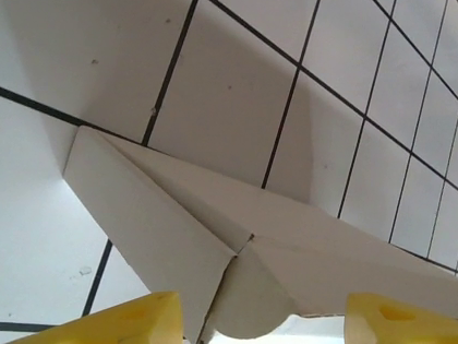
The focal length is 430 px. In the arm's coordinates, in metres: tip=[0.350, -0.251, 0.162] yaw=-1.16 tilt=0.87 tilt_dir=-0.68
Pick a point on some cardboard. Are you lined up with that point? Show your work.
Cardboard: pixel (263, 269)
Spot straight below the gripper: (24, 204)
Offset right in the picture ≈ 0.016 m
Offset up in the picture ≈ 0.002 m
Picture right, in the arm's axes = (cos(yaw), sin(yaw)) = (cos(-1.16), sin(-1.16)) = (0.399, -0.917)
Picture up, in the arm's axes = (-sin(yaw), cos(yaw)) = (0.917, 0.399)
Move = offset right · picture right + offset up · picture up = 0.016 · (0.399, -0.917) + 0.002 · (0.917, 0.399) = (0.008, -0.014) m
Goal = tip + move = (0.350, -0.251) + (0.008, -0.014) = (0.358, -0.265) m
Length of the move = √(0.008² + (-0.014)²) = 0.016 m
Lined up (within 0.02 m)? 0.016 < 0.02, so yes
